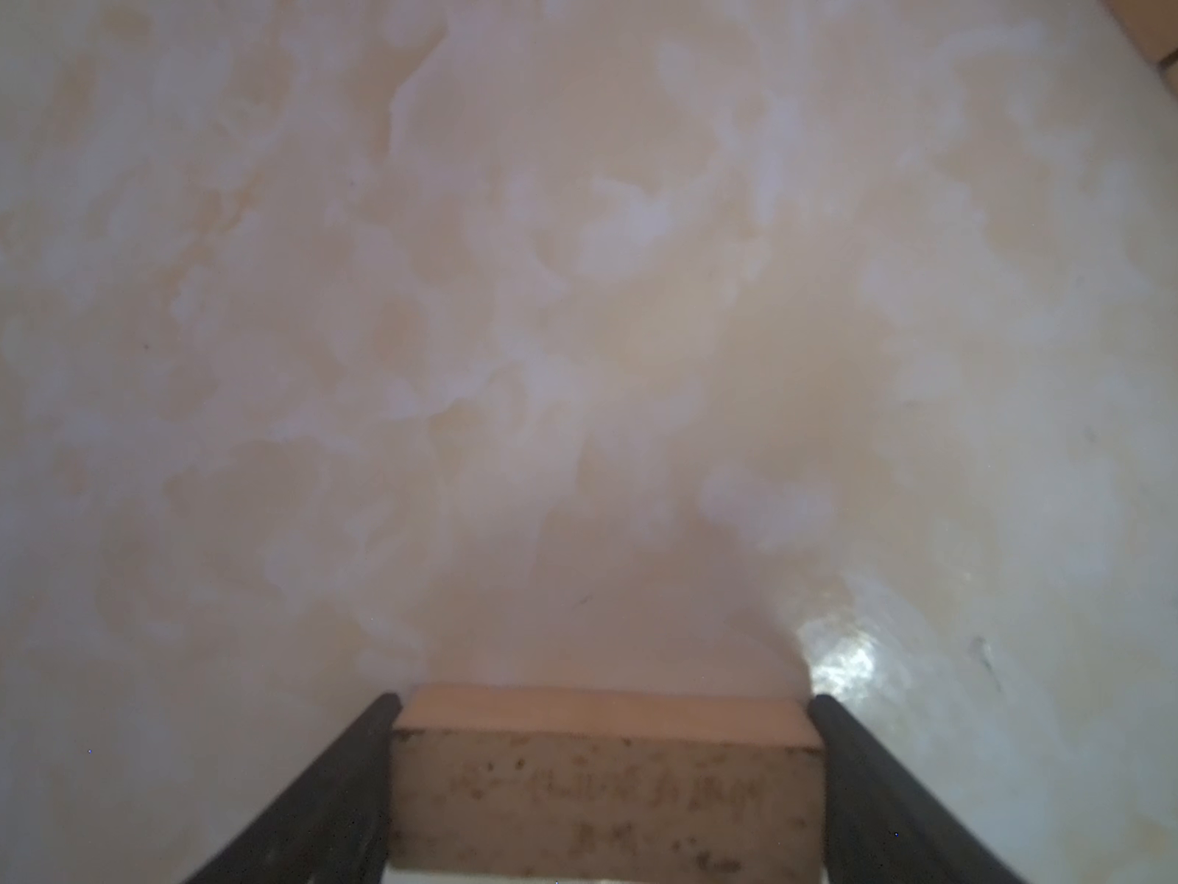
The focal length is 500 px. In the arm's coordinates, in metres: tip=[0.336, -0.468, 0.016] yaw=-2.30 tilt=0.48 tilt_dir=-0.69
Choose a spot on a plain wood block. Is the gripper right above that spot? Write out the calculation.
Plain wood block: pixel (604, 780)
Spot straight below the gripper: (603, 718)
Offset right in the picture ≈ 0.000 m
Offset up in the picture ≈ -0.004 m
Picture right, in the arm's axes = (cos(yaw), sin(yaw)) = (cos(-2.30), sin(-2.30)) = (-0.666, -0.746)
Picture up, in the arm's axes = (-sin(yaw), cos(yaw)) = (0.746, -0.666)
Move = offset right * picture right + offset up * picture up = 0.000 * (-0.666, -0.746) + (-0.004) * (0.746, -0.666) = (-0.003, 0.003) m
Goal = tip + move = (0.336, -0.468) + (-0.003, 0.003) = (0.333, -0.465) m
Length of the move = sqrt((-0.003)^2 + 0.003^2) = 0.004 m
Lined up (within 0.02 m)? 0.004 < 0.02, so yes
